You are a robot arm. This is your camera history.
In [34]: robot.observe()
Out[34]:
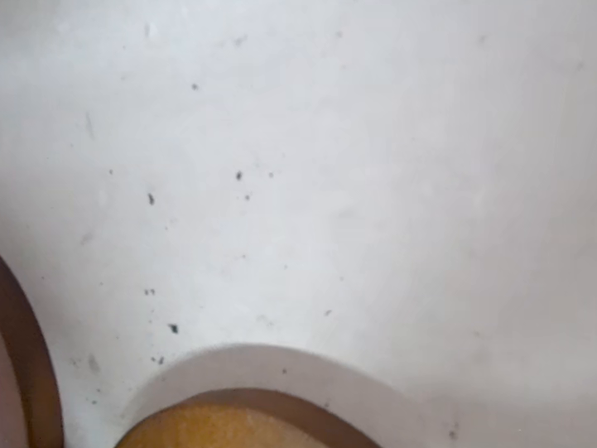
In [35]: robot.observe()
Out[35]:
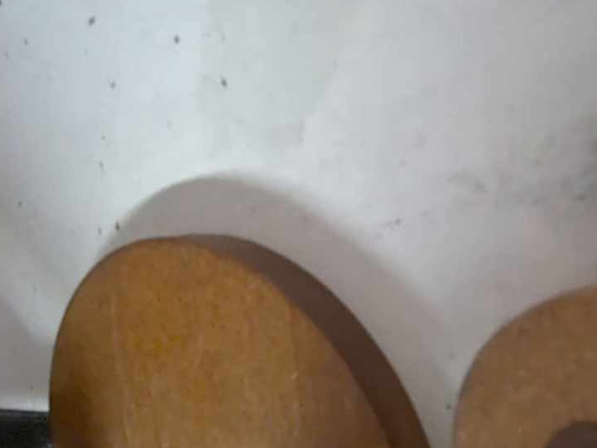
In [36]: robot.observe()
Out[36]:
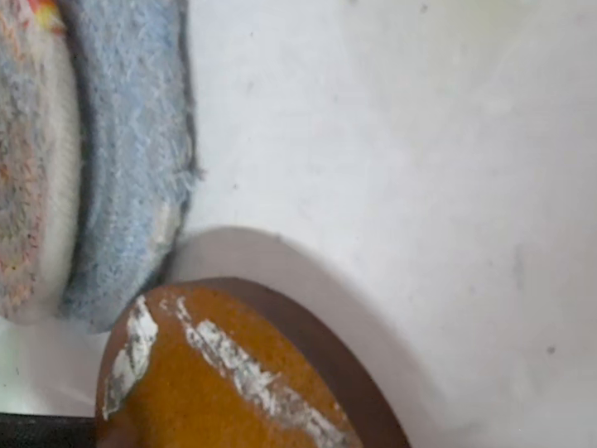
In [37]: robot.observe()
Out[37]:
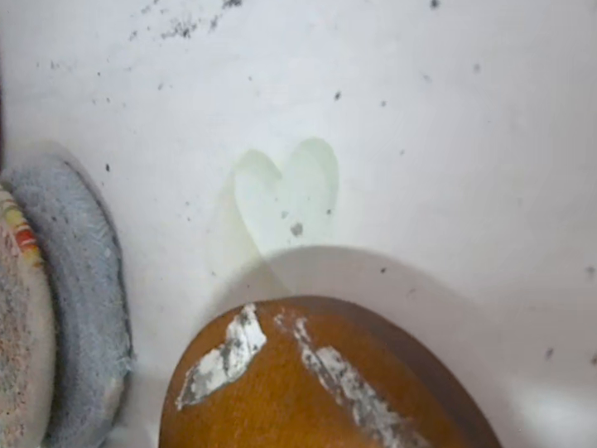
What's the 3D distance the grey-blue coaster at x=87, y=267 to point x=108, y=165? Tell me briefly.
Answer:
Best guess: 32 mm.
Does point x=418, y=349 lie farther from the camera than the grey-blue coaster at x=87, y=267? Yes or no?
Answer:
no
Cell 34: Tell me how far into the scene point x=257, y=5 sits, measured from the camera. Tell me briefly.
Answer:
Approximately 119 mm.
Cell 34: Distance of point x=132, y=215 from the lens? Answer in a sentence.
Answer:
It's roughly 140 mm from the lens.
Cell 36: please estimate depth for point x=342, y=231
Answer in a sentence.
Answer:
That's 103 mm.
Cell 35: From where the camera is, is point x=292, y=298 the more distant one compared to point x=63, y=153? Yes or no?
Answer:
no
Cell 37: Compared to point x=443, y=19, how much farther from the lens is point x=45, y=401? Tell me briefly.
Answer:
Estimated 92 mm.
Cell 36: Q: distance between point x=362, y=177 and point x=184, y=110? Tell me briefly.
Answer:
Around 48 mm, point to point.
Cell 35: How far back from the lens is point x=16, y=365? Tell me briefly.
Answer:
174 mm.
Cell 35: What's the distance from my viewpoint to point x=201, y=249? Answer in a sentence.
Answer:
It's roughly 103 mm from the lens.
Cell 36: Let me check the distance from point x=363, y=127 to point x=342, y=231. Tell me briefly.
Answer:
approx 17 mm
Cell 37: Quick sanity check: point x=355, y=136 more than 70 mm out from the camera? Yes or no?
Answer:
yes
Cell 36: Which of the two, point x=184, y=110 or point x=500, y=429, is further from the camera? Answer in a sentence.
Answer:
Point x=184, y=110 is deeper.
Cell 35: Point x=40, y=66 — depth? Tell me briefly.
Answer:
Looks like 152 mm.
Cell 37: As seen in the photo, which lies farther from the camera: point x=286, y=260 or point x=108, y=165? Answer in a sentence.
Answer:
Point x=108, y=165 sits farther back.
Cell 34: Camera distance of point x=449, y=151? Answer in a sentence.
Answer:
Its depth is about 100 mm.
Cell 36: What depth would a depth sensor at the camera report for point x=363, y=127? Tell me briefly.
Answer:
99 mm from the camera.
